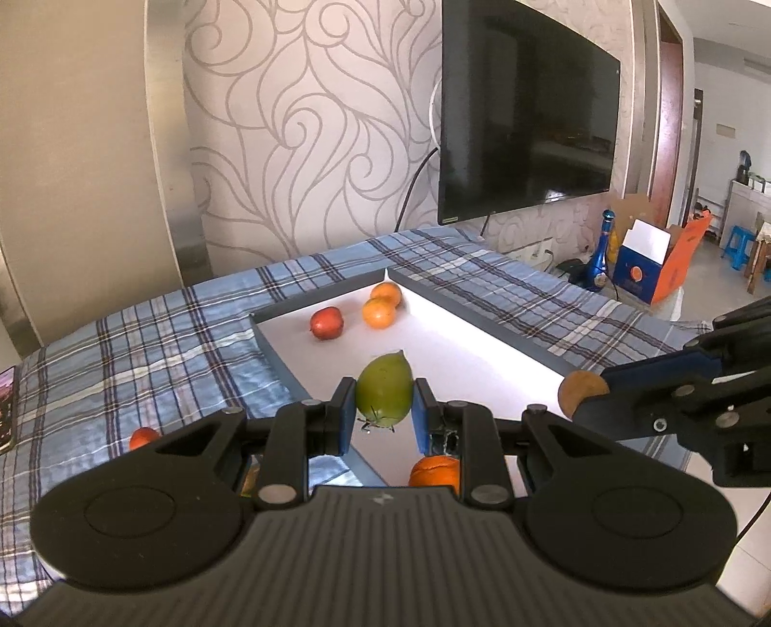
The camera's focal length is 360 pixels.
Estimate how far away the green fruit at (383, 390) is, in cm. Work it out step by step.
Real size: about 3.2 cm
Edges: (383, 355), (385, 428)
Size in pixels = sqrt((385 - 383)^2 + (428 - 355)^2) = 73 px
Distance from the camera = focal length * real size / size in pixels = 360 * 3.2 / 73 = 15.8 cm
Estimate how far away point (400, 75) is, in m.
0.615
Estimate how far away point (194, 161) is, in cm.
48.4
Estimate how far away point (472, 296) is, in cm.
44.4
